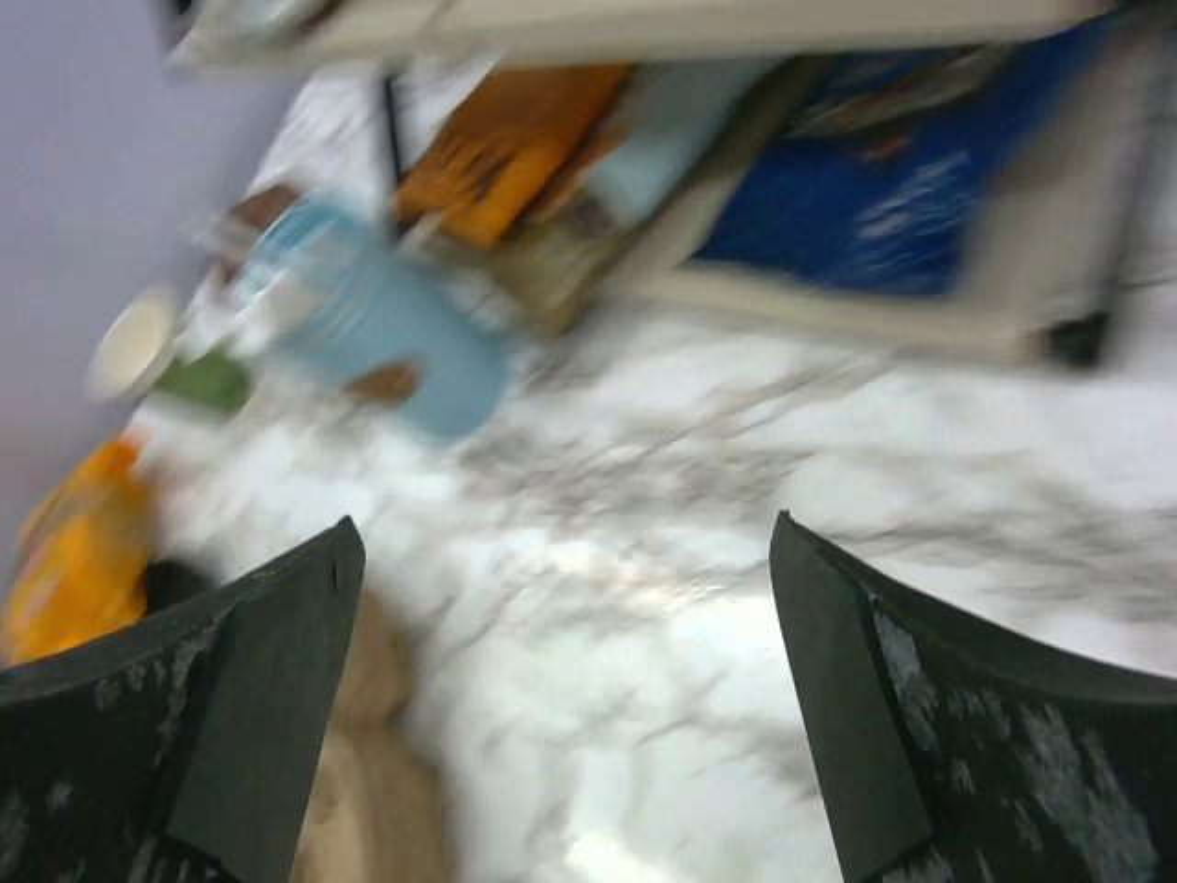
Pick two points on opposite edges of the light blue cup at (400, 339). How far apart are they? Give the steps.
Real size: about 18.3 cm
Opposite edges: (254, 245), (497, 401)
Size in the image = sqrt((497 - 254)^2 + (401 - 245)^2) = 289 px
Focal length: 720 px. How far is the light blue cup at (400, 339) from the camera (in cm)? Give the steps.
Depth = focal length * real size / size in the image = 720 * 18.3 / 289 = 45.6 cm
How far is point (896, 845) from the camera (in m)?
0.090
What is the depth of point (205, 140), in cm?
79.6
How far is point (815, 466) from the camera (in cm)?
39.6
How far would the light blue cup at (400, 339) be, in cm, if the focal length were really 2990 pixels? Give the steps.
Depth = focal length * real size / size in the image = 2990 * 18.3 / 289 = 189.3 cm
